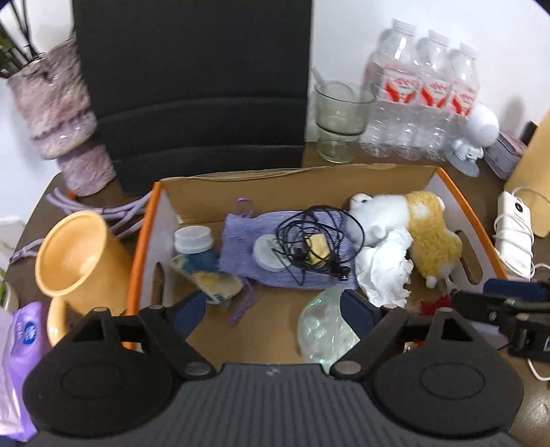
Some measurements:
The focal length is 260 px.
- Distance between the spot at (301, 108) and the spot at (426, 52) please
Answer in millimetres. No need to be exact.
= 227
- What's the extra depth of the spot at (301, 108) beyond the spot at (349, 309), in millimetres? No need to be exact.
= 123
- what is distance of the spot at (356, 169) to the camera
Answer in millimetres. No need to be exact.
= 258
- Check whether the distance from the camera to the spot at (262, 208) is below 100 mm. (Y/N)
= N
